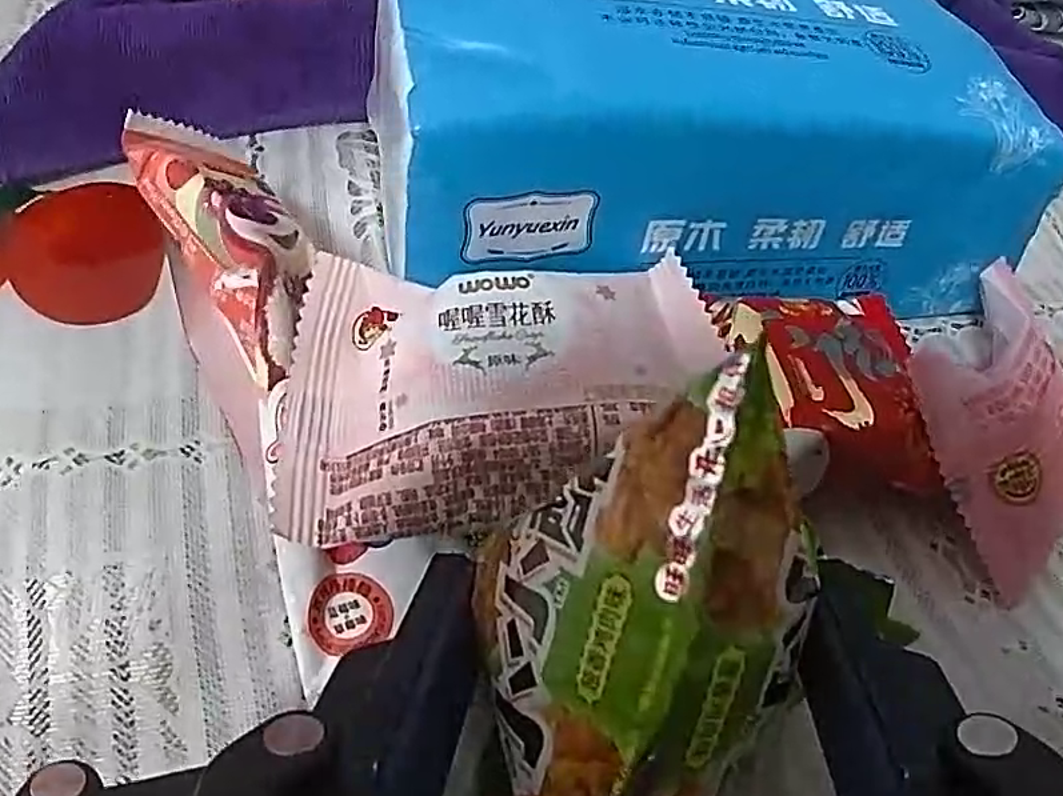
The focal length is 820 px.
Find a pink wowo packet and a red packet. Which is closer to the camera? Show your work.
Pink wowo packet: pixel (491, 407), depth ≈ 12.2 cm
Red packet: pixel (838, 392), depth ≈ 14.2 cm
Compare the depths: 12.2 < 14.2
Answer: pink wowo packet
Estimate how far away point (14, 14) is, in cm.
22.0
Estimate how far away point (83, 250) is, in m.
0.159
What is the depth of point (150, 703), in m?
0.103
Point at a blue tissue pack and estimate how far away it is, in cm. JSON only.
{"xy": [690, 111], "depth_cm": 13.8}
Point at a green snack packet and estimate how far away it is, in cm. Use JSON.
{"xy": [636, 726], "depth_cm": 7.5}
